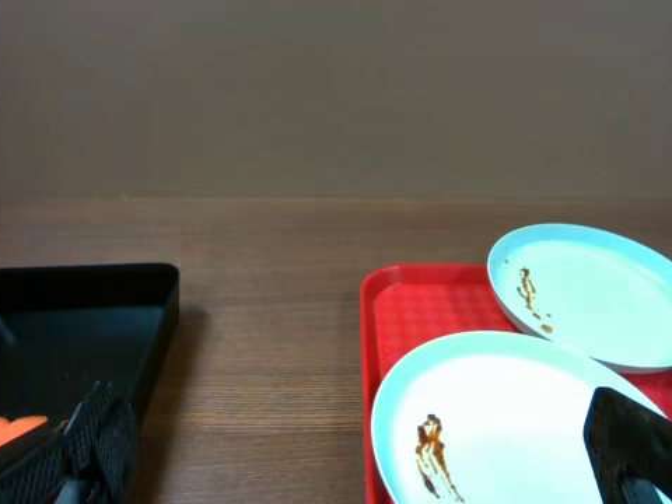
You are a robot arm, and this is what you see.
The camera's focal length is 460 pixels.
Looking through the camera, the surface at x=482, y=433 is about 29 cm away.
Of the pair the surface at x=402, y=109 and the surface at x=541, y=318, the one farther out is the surface at x=402, y=109.
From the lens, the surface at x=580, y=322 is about 37 cm away.
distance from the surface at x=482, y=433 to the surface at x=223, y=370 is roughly 19 cm
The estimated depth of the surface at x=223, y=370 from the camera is 34 cm.
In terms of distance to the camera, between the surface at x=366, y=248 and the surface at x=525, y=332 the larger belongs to the surface at x=366, y=248.
